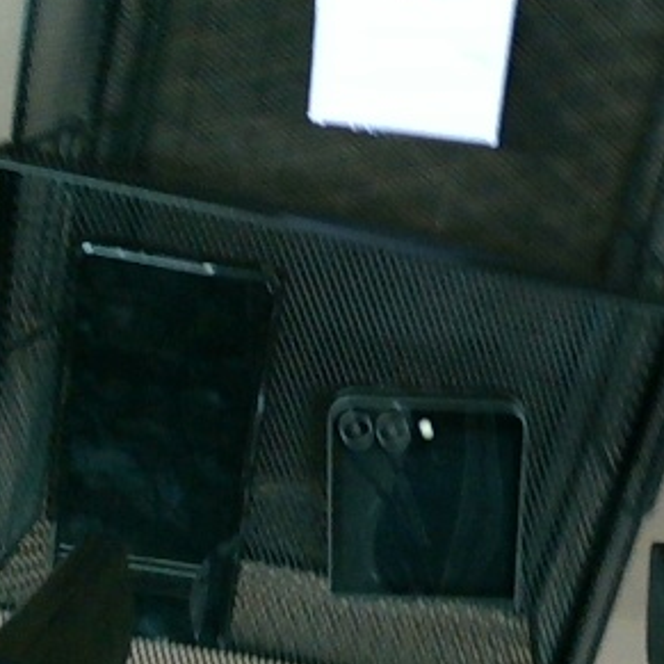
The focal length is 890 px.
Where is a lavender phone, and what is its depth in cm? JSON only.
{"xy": [416, 26], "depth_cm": 33.5}
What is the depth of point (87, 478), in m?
0.415
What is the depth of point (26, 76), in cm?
29.8
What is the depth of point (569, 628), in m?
0.358
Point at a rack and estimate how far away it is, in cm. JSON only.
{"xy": [17, 352], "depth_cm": 34.4}
